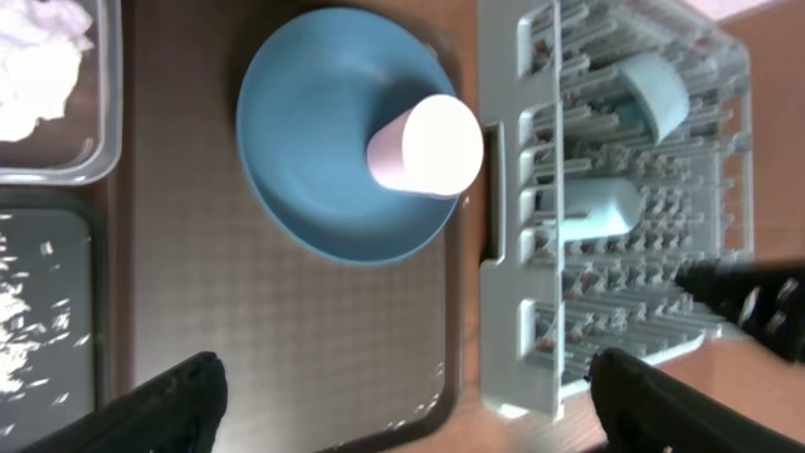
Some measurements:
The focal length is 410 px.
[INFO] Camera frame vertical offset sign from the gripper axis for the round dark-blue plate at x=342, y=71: Up.
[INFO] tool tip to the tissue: 251 millimeters.
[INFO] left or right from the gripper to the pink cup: Right.
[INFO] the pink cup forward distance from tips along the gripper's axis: 230 millimeters.
